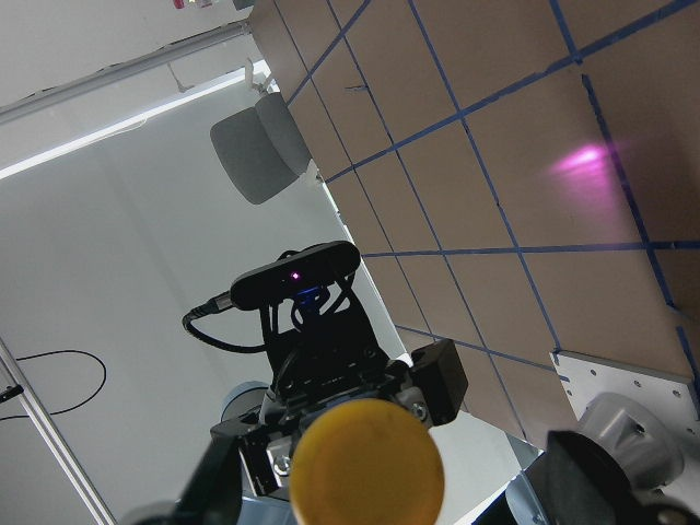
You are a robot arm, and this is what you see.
### Depth to the spot at pixel <404, 228>, please. Use meters.
1.16 m.

### Which is closer: the spot at pixel <26, 38>, the spot at pixel <465, 171>?
The spot at pixel <465, 171>.

### Range to the spot at pixel <260, 132>? Use meters.
2.30 m.

### Let me know whether the spot at pixel <248, 123> is farther from the camera than 4.7 m. Write 1 for yes and 0 for no.
0

### From this vantage point, how far off is the spot at pixel <683, 289>? Use meters.
0.60 m.

